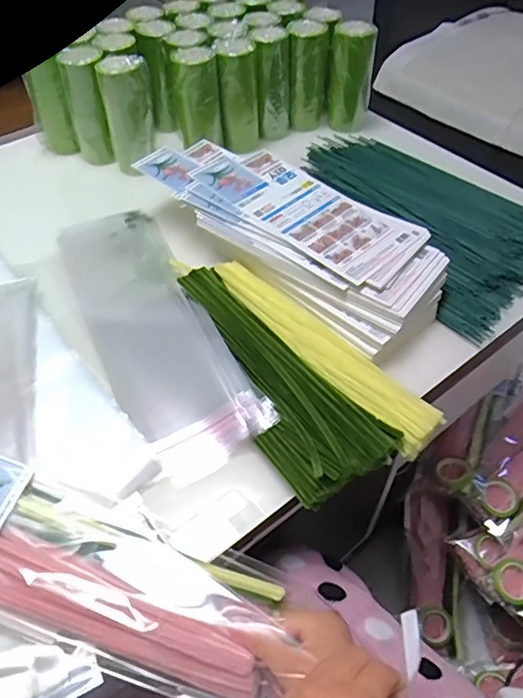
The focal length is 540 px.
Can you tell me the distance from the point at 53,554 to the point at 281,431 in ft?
0.709

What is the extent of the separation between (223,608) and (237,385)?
21.0 centimetres

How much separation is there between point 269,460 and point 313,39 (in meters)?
0.647

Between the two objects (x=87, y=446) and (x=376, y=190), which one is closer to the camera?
(x=87, y=446)

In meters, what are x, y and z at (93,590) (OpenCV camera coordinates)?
(-0.121, 0.173, 0.384)

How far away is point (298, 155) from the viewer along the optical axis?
81.7cm

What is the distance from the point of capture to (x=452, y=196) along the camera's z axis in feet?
2.547

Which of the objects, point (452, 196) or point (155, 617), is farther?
point (452, 196)

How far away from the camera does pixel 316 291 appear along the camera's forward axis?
588 mm

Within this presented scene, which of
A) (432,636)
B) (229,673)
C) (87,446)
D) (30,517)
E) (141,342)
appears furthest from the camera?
(432,636)

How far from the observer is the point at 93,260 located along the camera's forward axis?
0.685m

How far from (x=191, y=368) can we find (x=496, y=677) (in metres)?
0.693

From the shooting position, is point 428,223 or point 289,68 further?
point 289,68

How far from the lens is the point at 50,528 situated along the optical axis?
1.326ft

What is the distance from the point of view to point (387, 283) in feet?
1.845

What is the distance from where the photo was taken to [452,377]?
24.21 inches

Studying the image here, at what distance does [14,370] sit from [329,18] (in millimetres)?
718

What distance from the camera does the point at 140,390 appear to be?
21.66 inches

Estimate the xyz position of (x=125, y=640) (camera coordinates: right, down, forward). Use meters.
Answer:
(-0.094, 0.203, 0.373)

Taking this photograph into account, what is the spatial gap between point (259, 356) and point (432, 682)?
33.4 centimetres

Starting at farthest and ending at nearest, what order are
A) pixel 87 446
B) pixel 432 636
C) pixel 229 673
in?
pixel 432 636, pixel 87 446, pixel 229 673

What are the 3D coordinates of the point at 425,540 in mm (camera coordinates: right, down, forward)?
(304, 356, 994)

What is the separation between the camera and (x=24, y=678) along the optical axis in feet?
1.286
